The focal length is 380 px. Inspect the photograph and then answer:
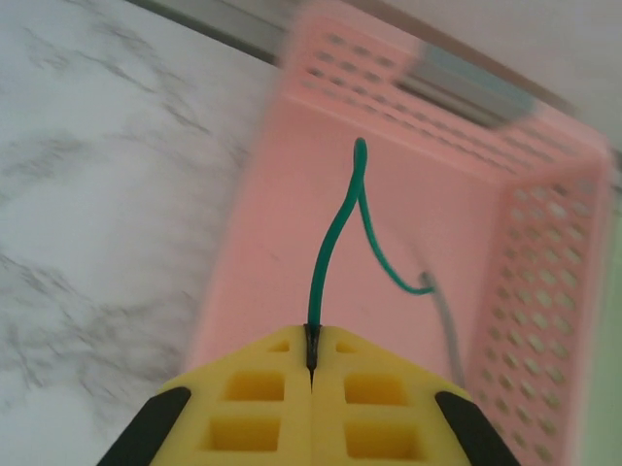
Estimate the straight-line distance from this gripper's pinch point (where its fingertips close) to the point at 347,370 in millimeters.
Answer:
25

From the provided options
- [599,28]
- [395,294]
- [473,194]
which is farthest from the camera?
[473,194]

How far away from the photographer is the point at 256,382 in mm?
72

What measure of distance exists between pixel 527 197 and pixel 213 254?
8.87 inches

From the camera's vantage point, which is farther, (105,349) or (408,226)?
(408,226)

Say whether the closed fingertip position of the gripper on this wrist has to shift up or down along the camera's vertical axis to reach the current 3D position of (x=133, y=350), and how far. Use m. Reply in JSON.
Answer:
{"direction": "down", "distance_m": 0.039}

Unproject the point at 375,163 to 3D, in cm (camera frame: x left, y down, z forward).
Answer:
(-4.7, -4.8, 26.7)

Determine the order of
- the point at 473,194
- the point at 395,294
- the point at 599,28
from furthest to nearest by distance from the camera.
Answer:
1. the point at 473,194
2. the point at 395,294
3. the point at 599,28

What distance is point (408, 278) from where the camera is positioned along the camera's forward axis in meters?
0.270

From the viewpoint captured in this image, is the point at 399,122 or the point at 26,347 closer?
the point at 26,347

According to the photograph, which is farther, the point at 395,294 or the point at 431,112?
the point at 395,294

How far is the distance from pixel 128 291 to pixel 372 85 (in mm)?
187

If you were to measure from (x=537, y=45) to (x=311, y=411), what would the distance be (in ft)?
0.801

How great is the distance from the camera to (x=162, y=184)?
23.0 cm

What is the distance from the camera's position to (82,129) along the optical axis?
8.61 inches

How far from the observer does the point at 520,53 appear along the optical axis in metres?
0.225

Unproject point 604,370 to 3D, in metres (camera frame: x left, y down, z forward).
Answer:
(-0.253, 0.119, 0.322)

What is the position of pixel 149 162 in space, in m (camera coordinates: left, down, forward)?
(0.097, -0.042, 0.228)

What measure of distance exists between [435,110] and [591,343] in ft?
0.532

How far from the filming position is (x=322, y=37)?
19.2cm

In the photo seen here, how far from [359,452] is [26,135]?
0.241m

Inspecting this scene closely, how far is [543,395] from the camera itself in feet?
0.741

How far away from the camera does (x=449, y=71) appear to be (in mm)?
201

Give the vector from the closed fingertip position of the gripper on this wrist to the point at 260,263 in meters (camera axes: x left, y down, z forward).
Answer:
(0.032, -0.010, 0.144)

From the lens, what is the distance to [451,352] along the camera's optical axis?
0.909 feet

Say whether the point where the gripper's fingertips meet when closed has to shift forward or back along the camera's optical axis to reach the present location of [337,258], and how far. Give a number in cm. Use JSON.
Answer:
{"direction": "forward", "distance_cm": 16.0}

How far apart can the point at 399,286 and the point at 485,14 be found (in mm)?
173
